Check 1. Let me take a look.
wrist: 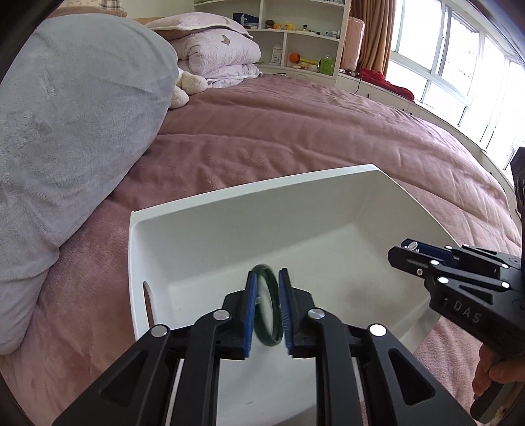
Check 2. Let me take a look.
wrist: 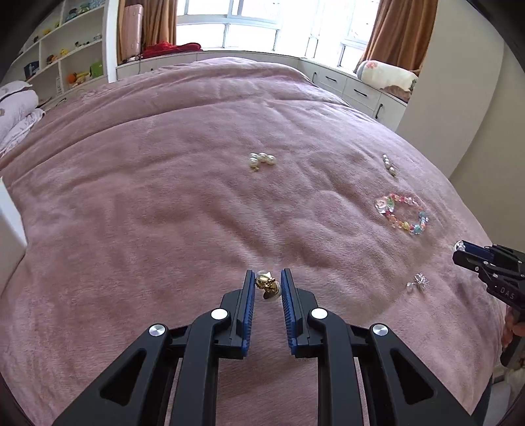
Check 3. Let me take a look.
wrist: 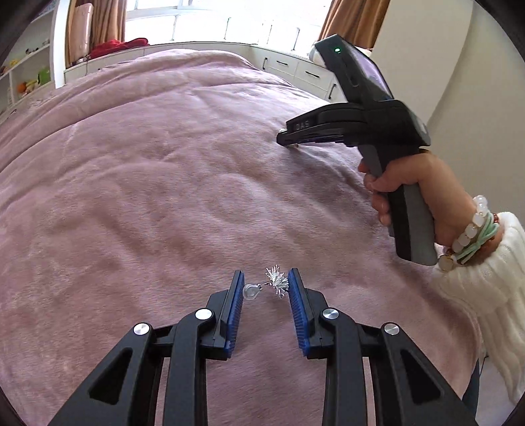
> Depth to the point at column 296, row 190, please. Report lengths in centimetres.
20.4
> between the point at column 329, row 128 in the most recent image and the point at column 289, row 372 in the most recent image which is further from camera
point at column 329, row 128 in the most recent image
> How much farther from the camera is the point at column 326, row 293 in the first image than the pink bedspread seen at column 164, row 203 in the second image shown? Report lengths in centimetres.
2.8
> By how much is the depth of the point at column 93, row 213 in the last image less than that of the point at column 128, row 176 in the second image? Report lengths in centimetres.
6.1
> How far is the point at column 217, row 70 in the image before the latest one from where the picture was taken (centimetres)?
48.3
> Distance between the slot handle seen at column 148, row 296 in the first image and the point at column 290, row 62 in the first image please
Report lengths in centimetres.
152.1
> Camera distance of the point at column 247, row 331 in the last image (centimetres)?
11.6
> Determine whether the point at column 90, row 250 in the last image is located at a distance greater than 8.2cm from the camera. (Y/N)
Y
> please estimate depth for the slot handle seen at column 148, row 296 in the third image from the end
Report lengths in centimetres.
13.4
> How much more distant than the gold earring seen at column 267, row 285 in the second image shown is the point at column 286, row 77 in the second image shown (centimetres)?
44.2
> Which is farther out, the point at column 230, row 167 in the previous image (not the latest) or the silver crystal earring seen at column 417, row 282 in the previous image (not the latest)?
point at column 230, row 167 in the previous image (not the latest)
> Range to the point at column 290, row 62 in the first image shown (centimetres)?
104.5
